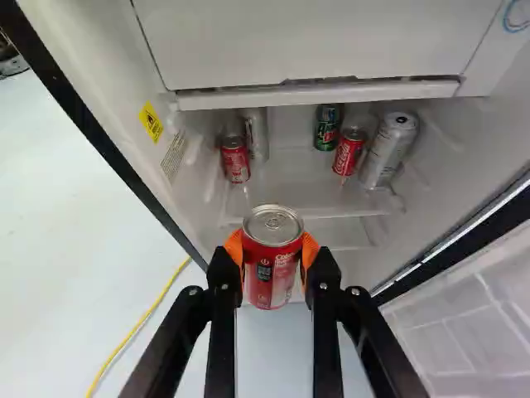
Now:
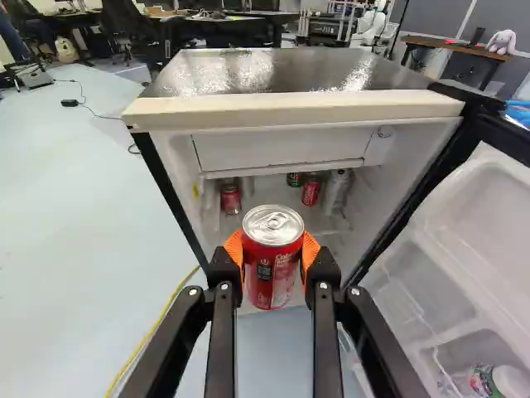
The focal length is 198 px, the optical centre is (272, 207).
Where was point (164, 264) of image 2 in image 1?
[167, 239]
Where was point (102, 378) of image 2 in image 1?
[93, 359]
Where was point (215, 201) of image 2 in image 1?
[208, 157]
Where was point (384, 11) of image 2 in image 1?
out of view
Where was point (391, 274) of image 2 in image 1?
[495, 291]
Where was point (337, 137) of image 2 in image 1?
[427, 17]
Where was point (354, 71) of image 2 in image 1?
out of view
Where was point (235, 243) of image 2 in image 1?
moved
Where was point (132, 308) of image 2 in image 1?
[130, 285]
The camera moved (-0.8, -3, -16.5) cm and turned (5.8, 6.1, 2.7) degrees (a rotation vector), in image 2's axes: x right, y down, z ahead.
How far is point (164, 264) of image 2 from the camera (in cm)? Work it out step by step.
Match in image 1: (167, 239)
Lens distortion: small
Corrected for the turn = (167, 239) rotated by (-5.8, -6.1, -2.7) degrees = (138, 269)
Shift in x = 138 − 164 = -26 px
Pixels from centre = 138 − 272 = -134 px
Depth = (focal length × move right − pixels from centre × move ahead) / shift = (198 × (-0.8) − (-134) × (-16.5)) / (-26) = (-158.4 − 2211) / (-26) = -2369.4 / (-26) = 91.1 cm
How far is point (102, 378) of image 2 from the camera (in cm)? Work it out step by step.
Match in image 1: (93, 359)
Lens distortion: too large to triangulate
Depth by eye ≈ 63.1 cm
